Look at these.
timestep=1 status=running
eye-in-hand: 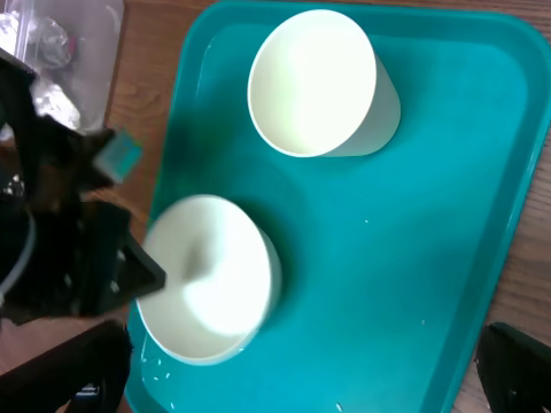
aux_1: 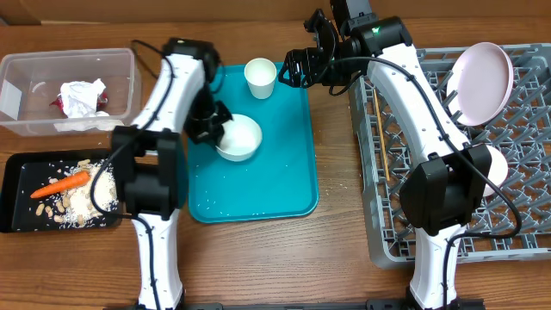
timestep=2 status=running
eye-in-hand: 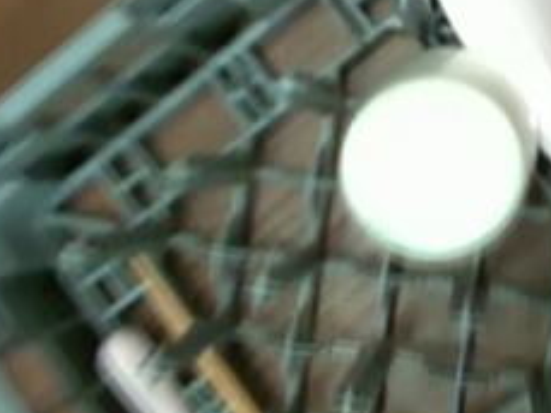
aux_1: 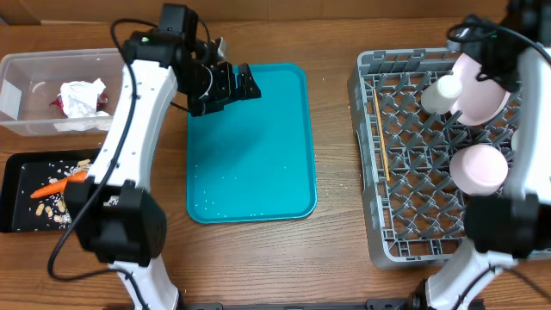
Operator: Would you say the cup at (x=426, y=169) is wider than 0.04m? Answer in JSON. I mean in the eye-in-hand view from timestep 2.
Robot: {"value": true}
